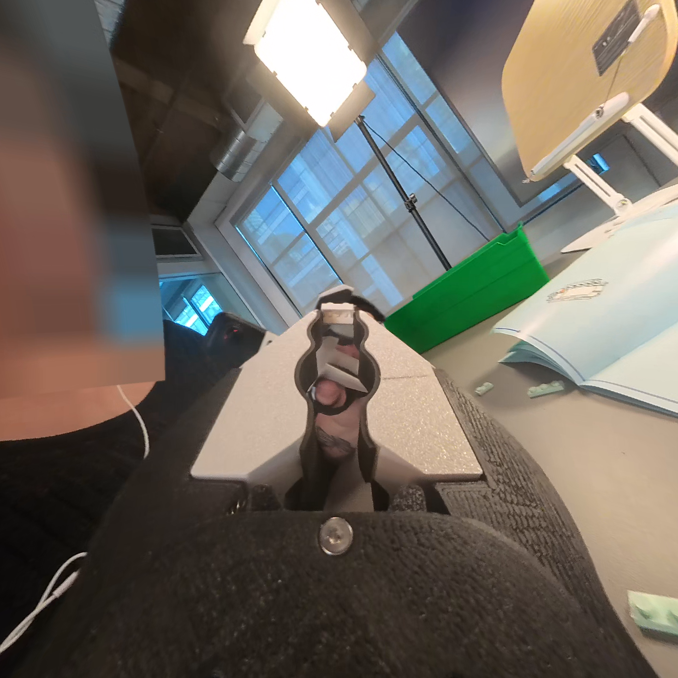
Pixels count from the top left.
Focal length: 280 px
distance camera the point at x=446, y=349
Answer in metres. 0.493 m
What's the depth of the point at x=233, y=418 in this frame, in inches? 3.0 in
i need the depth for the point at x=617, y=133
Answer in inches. 40.5 in
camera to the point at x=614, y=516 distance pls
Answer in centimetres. 11.8 cm
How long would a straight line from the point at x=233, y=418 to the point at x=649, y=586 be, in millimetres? 146 mm
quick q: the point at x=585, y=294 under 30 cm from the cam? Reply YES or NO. YES
